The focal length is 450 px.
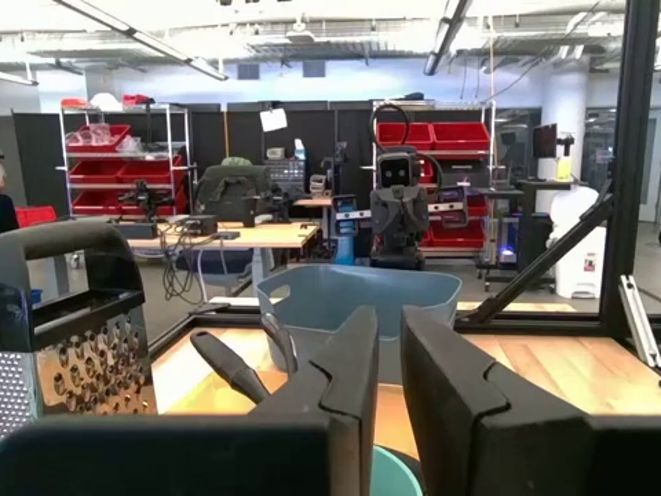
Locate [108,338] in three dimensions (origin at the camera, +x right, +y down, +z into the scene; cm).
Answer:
(-16.6, 6.7, 33.8)

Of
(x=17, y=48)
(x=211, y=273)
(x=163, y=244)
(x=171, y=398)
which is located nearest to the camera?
(x=171, y=398)

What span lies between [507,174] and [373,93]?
1736 mm

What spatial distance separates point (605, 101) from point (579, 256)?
6.756ft

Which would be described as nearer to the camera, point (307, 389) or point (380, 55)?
point (307, 389)

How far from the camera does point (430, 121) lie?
152.64 inches

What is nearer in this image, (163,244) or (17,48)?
(163,244)

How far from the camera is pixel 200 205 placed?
316.8 centimetres

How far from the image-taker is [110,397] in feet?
1.111

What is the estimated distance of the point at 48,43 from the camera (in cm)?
464.1

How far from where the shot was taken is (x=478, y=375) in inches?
2.69

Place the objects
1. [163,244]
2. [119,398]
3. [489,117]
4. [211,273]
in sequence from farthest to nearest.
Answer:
[489,117] > [211,273] > [163,244] > [119,398]

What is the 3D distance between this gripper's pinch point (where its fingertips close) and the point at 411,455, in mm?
376

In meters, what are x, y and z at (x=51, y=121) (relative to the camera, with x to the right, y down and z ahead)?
(-2.857, -1.293, 4.671)

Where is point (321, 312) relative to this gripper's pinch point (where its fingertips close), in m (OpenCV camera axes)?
(-0.028, 0.076, 0.563)

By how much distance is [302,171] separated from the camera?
14.646 ft

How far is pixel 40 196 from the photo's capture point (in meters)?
4.743

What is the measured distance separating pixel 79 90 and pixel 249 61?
191.4 cm

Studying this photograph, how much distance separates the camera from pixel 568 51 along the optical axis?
444.7cm

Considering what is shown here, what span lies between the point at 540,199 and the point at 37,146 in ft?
16.162

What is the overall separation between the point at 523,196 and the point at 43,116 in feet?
15.580

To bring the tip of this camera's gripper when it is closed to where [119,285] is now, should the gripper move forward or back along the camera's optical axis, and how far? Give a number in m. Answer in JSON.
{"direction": "forward", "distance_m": 0.263}

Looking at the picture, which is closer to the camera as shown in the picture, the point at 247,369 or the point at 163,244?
the point at 247,369

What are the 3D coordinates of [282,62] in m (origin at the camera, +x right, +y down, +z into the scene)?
(-0.509, -2.006, 4.857)

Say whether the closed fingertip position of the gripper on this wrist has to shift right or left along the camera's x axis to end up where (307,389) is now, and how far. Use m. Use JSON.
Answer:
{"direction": "left", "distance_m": 0.018}

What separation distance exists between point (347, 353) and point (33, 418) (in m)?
0.294

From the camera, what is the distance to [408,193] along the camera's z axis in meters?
0.579
